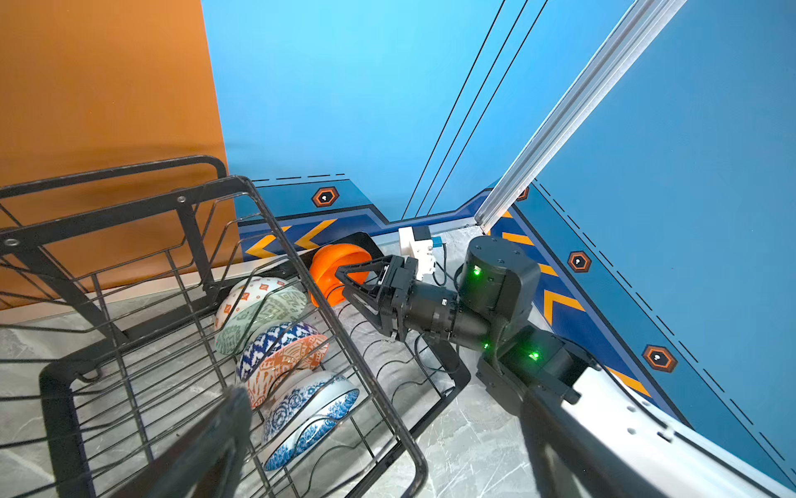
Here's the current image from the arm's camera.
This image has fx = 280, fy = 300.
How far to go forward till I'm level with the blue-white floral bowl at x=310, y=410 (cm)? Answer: Something like 11.9 cm.
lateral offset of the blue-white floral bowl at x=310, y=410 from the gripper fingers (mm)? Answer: About 75 mm to the left, I think.
